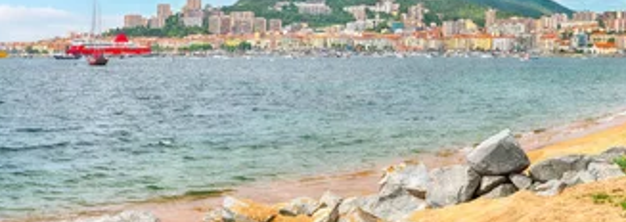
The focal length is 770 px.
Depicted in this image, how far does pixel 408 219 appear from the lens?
52.4ft

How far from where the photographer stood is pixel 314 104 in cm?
6326

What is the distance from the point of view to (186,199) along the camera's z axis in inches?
942

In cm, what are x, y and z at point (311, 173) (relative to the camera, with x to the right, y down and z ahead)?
(-8, 232, 2886)

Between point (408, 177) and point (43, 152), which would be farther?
point (43, 152)

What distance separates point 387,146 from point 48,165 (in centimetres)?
1514

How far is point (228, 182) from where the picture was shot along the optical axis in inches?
1055

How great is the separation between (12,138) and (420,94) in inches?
1702

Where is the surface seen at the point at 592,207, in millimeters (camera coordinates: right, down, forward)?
(4812, 1660, 13327)

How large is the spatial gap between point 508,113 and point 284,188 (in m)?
30.6

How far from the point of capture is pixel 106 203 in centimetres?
2334

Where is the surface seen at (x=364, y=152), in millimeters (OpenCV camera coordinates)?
(2312, 1836, 34504)

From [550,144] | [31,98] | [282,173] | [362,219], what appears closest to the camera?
[362,219]

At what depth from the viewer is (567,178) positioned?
17103mm

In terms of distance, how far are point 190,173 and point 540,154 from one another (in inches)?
516

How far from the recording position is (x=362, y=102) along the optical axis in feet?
212

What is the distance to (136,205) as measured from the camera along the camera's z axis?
23019mm

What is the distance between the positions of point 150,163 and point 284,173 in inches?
240

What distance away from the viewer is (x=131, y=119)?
51.9 metres

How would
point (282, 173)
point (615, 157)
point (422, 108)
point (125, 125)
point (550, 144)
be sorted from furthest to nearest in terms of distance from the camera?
point (422, 108)
point (125, 125)
point (550, 144)
point (282, 173)
point (615, 157)

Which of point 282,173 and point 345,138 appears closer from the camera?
point 282,173

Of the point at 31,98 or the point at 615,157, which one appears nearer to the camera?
the point at 615,157

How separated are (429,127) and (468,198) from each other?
2752 cm
